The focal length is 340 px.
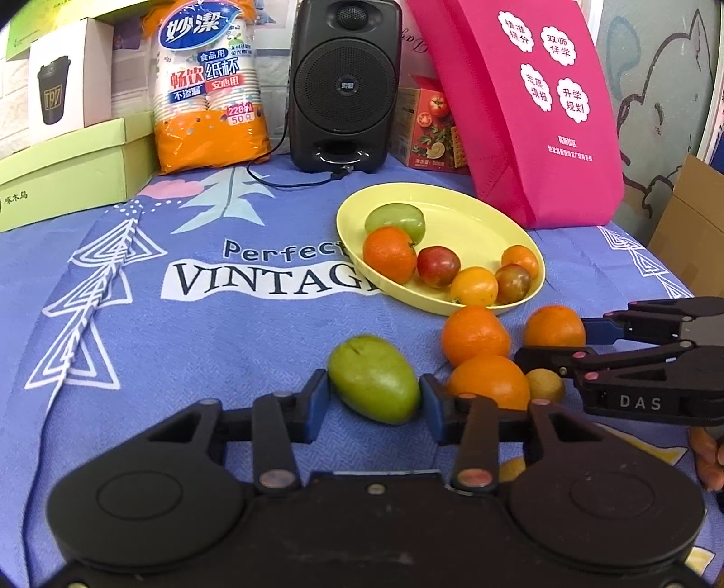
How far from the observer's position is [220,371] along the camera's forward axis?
0.160m

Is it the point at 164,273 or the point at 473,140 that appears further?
the point at 473,140

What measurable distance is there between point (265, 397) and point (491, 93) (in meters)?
0.364

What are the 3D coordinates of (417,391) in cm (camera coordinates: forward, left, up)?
(14.0, -1.8, -4.0)

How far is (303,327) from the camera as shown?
0.199 meters

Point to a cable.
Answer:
[289,185]

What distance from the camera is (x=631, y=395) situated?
4.45 inches

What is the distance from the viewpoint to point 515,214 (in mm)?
344

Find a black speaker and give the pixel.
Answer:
[346, 86]

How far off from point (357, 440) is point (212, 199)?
276 millimetres

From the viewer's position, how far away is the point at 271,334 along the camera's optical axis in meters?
0.188

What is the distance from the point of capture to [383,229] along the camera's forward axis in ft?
0.767

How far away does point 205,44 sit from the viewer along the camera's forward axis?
0.280 metres

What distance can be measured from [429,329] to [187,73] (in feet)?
1.294

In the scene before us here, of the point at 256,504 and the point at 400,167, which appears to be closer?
the point at 256,504

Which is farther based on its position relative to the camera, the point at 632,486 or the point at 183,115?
the point at 183,115

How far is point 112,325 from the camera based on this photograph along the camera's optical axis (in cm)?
16.4

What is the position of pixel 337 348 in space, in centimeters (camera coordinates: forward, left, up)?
(15.1, 1.7, -2.2)

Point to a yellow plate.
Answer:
(475, 213)

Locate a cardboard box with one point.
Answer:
(693, 222)

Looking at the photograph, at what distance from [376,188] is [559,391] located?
0.817ft

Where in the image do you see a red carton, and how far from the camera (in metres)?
(428, 131), 0.403 metres

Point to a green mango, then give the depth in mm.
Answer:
(373, 378), 136 mm
